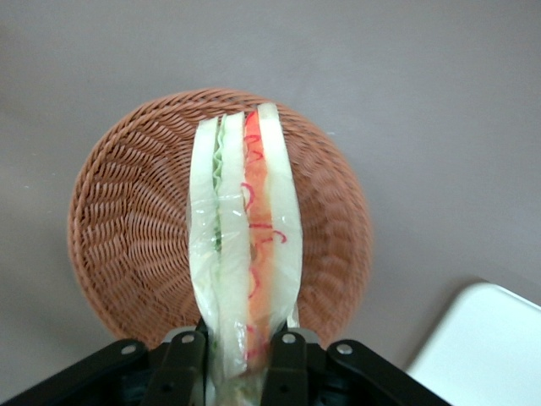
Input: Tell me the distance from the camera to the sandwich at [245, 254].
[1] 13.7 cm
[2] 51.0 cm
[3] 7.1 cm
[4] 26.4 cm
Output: [1]
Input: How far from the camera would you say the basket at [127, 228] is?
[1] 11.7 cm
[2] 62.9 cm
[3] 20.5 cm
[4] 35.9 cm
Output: [4]
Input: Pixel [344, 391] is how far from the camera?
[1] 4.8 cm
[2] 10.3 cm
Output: [2]
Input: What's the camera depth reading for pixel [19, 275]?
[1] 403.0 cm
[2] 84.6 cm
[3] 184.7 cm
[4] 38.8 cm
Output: [4]
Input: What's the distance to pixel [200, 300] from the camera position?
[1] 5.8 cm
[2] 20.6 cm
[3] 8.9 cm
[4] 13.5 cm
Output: [4]
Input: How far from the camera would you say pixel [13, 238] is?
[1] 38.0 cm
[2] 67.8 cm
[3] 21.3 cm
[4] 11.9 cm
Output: [1]
